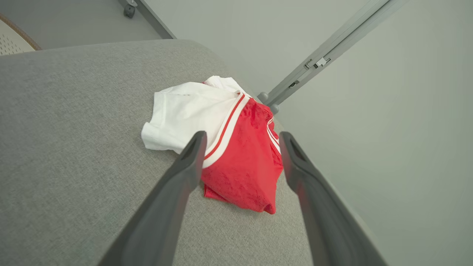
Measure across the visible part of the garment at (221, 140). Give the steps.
Real span ≈ 17.7 cm
Edge pixels: (161, 91), (275, 183)
Apparent span = √((275 - 161)² + (183 - 91)²) = 146 px
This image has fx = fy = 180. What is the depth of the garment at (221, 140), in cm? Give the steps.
Depth = focal length × real span / apparent span = 180 × 17.7 / 146 = 21.8 cm
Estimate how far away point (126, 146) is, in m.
0.182
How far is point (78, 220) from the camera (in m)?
0.138
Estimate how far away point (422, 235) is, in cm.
62.4
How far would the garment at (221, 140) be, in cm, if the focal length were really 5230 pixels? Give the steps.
Depth = focal length × real span / apparent span = 5230 × 17.7 / 146 = 634.0 cm
